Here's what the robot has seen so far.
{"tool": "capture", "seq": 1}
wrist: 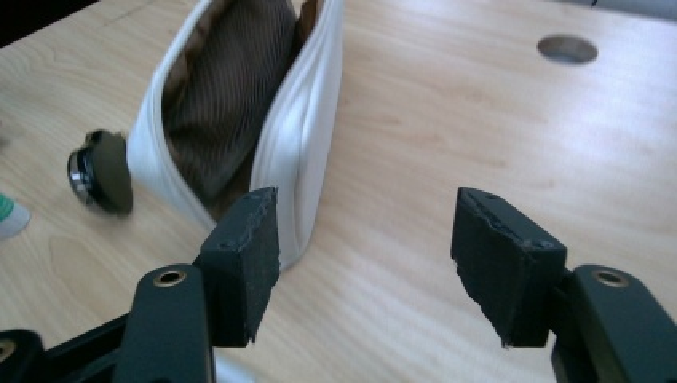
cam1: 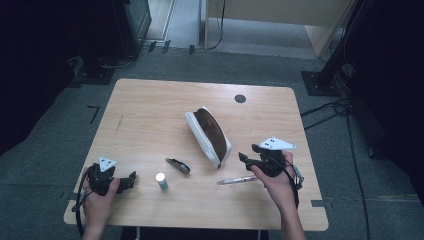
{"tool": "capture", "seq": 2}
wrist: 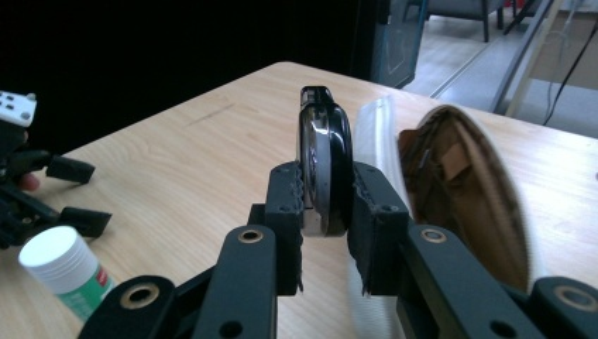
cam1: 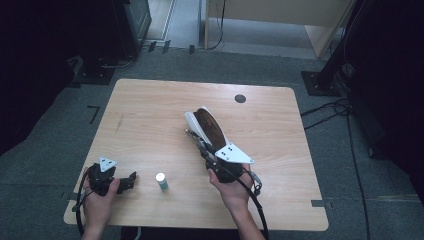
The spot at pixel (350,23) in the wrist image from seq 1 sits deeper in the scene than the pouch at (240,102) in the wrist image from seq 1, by 17.8 cm.
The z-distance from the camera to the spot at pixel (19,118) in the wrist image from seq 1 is 32.9 cm.
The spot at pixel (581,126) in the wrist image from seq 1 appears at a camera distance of 25.8 cm.
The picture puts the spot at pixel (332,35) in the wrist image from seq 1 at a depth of 18.5 cm.
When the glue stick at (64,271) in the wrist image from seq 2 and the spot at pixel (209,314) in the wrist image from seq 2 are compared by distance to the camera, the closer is the spot at pixel (209,314) in the wrist image from seq 2.
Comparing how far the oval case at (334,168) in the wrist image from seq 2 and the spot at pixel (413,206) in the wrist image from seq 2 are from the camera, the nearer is the oval case at (334,168) in the wrist image from seq 2.
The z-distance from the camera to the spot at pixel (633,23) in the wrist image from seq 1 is 33.1 cm.
